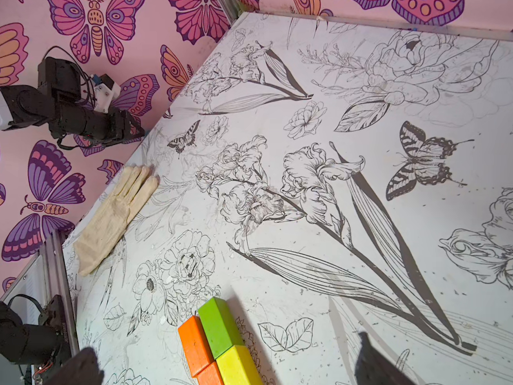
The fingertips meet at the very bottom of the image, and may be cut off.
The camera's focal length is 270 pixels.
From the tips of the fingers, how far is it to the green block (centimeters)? 23.2 centimeters
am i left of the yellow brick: Yes
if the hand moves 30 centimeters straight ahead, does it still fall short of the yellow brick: No
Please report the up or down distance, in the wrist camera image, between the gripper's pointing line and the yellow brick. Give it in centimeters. Down 18.3 centimeters
